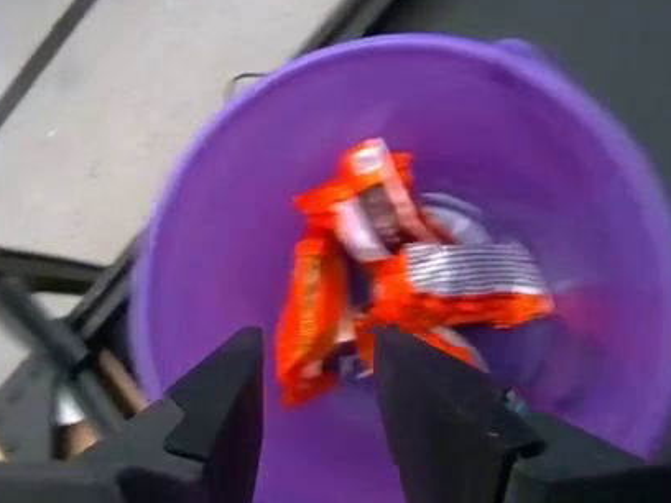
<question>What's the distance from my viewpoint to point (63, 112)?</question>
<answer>52 inches from the camera.</answer>
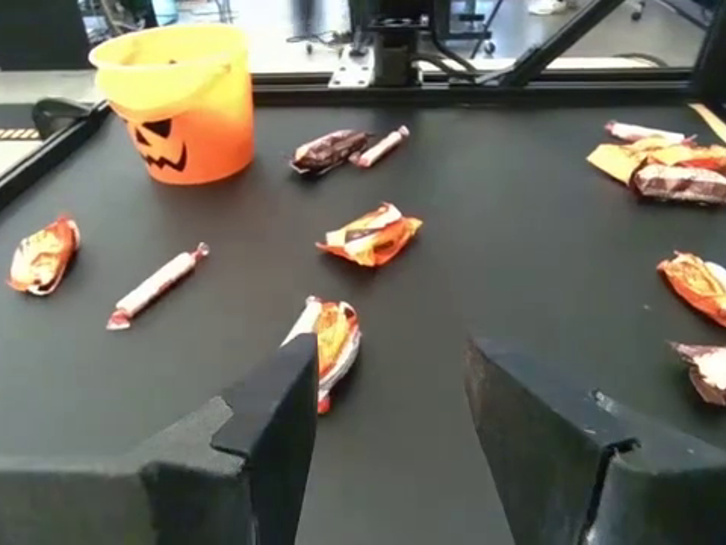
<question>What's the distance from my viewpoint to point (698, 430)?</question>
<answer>10 inches from the camera.</answer>
